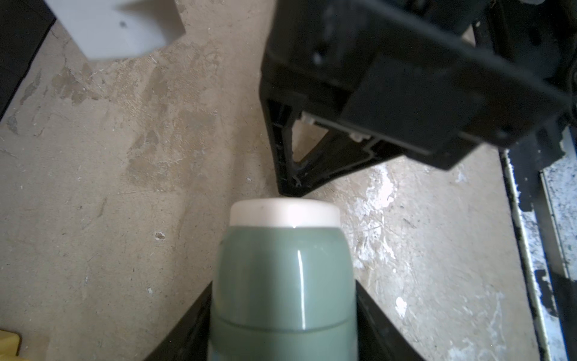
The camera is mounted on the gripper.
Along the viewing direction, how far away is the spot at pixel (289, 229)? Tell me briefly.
The distance from the camera to the spot at pixel (289, 229) is 7 centimeters.

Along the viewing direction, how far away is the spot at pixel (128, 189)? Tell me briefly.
The distance from the camera to the spot at pixel (128, 189) is 18 centimeters.

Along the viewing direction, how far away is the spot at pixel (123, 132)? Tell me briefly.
The distance from the camera to the spot at pixel (123, 132) is 19 centimeters.

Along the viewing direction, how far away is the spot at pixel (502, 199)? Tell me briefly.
The distance from the camera to the spot at pixel (502, 199) is 13 centimeters.

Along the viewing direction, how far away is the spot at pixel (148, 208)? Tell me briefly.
The distance from the camera to the spot at pixel (148, 208) is 17 centimeters.

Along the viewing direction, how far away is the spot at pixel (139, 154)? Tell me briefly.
The distance from the camera to the spot at pixel (139, 154) is 19 centimeters.

